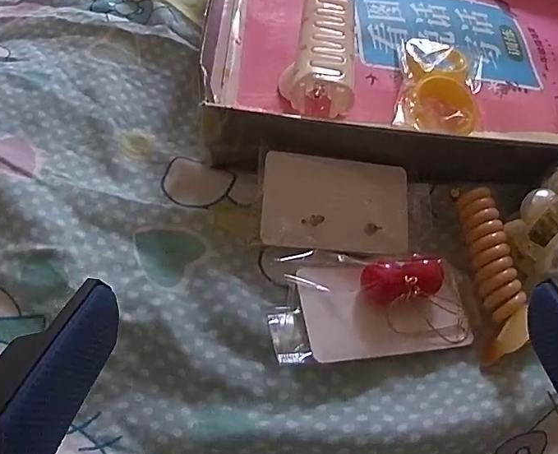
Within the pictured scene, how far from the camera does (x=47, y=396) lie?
0.083m

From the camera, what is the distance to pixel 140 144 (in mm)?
231

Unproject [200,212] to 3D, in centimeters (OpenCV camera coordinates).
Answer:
(-3.3, -0.6, 21.2)

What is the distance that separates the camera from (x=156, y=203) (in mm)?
212

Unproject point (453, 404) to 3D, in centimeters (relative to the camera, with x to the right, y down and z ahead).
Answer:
(6.3, 6.8, 17.3)

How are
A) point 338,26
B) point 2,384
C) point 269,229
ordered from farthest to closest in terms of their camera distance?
point 338,26 > point 269,229 > point 2,384

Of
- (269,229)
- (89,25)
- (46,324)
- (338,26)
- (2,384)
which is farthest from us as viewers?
(89,25)

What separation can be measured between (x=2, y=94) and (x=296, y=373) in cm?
19.5

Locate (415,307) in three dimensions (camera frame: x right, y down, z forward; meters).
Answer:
(0.053, 0.033, 0.194)

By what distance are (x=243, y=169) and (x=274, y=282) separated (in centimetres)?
5.6

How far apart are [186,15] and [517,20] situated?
232 millimetres

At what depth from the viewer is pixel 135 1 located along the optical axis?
278mm

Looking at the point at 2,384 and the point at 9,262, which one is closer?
the point at 2,384

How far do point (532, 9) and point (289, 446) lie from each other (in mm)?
350

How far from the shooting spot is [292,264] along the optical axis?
0.666ft

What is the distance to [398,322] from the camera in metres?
0.190

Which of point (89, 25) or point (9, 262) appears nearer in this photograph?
point (9, 262)

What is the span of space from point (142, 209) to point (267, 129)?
62mm

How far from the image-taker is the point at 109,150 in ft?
0.743

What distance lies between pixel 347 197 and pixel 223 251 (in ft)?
0.185

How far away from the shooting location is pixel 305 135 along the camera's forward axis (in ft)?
0.681

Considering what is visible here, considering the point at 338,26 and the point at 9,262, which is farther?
the point at 338,26

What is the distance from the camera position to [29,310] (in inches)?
7.02
